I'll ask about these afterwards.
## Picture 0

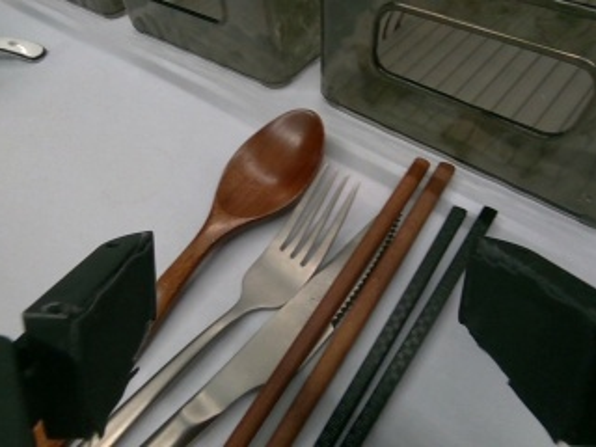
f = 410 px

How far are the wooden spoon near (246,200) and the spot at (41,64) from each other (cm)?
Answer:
22.4
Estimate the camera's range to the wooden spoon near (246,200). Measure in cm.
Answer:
17.5
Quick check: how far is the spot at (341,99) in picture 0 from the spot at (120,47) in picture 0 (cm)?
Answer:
17.9
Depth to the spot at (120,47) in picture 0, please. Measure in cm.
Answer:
28.4
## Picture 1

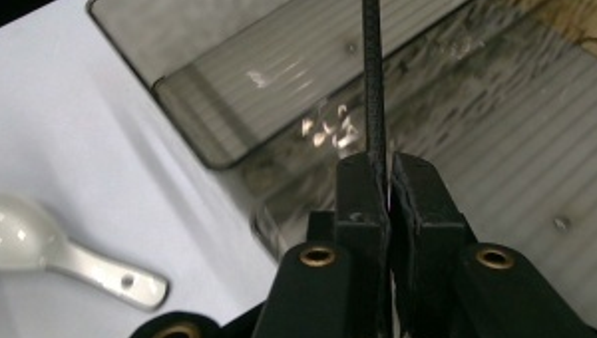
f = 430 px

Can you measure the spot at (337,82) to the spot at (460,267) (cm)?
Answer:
23.7
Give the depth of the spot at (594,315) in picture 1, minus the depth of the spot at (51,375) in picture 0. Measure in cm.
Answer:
13.6
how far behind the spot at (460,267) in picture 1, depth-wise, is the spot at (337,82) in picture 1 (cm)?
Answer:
22.5
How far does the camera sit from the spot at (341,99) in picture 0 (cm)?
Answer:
21.4
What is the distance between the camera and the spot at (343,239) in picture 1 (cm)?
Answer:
7.4
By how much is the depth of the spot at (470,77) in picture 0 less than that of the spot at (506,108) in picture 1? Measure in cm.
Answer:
4.2
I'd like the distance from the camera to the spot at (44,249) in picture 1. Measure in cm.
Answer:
25.8
